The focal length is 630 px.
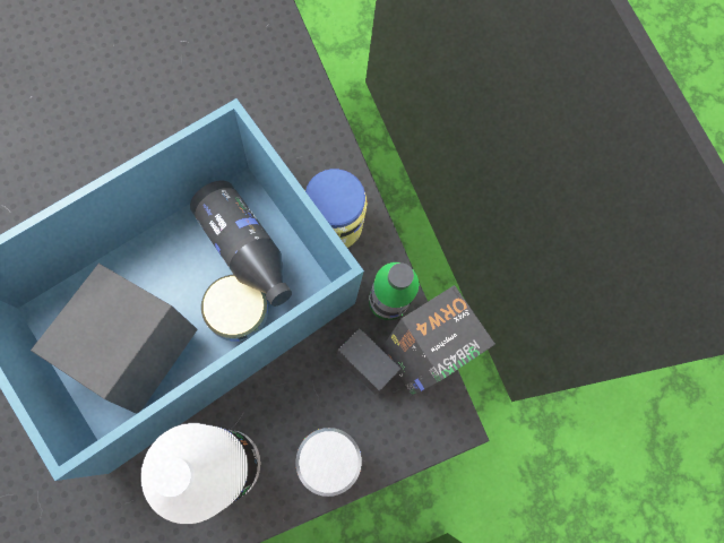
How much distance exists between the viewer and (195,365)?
0.830m

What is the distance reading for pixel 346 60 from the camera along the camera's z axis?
1900 mm

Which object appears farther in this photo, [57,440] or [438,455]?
[438,455]

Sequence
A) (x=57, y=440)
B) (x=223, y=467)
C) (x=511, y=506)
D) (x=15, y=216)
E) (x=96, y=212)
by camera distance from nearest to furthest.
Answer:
(x=223, y=467)
(x=57, y=440)
(x=96, y=212)
(x=15, y=216)
(x=511, y=506)

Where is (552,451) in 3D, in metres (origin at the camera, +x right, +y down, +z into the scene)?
(0.494, 0.467, 1.634)

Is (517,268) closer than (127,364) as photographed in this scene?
No

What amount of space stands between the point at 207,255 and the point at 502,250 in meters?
0.703

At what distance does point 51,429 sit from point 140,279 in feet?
0.792

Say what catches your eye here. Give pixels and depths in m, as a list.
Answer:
- can (328, 462): 0.707 m
- box (436, 341): 0.651 m
- bottle (198, 472): 0.531 m

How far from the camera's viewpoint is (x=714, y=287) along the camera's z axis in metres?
0.767

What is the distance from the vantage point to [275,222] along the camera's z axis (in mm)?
890

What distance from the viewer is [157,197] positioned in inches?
32.13

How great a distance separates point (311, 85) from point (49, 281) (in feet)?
1.519

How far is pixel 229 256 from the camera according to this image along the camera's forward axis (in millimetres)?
793

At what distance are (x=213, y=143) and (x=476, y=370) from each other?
1.101m

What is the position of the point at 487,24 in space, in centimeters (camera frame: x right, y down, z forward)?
(21.1, -41.7, 106.3)

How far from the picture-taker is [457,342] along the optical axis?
2.141 feet

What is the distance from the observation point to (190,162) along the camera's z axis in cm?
79.3
